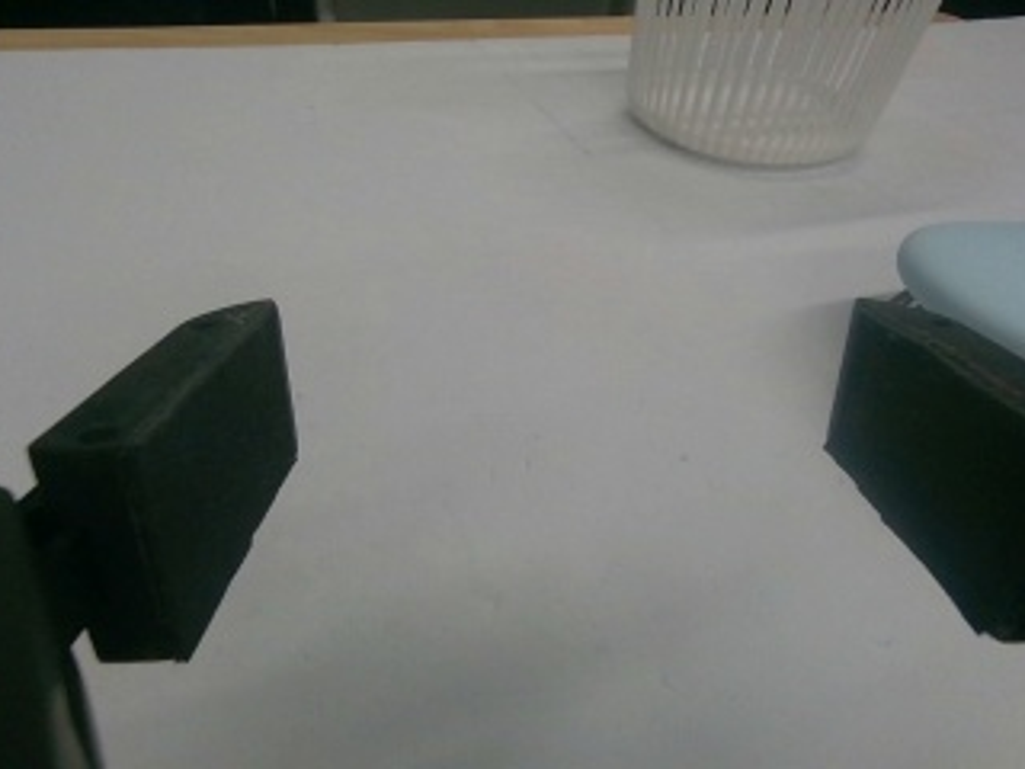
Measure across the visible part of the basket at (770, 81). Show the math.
Real size ≈ 12.1 cm
Opposite edges: (629, 83), (895, 83)
Size in pixels = 895 - 629 = 266 px
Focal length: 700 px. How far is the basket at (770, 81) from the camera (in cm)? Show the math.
Distance from the camera = focal length × real size / size in pixels = 700 × 12.1 / 266 = 31.8 cm
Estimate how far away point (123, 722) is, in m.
0.126
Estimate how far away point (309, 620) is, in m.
0.145
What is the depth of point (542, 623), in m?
0.150
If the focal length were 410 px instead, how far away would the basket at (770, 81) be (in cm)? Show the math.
Distance from the camera = focal length × real size / size in pixels = 410 × 12.1 / 266 = 18.7 cm
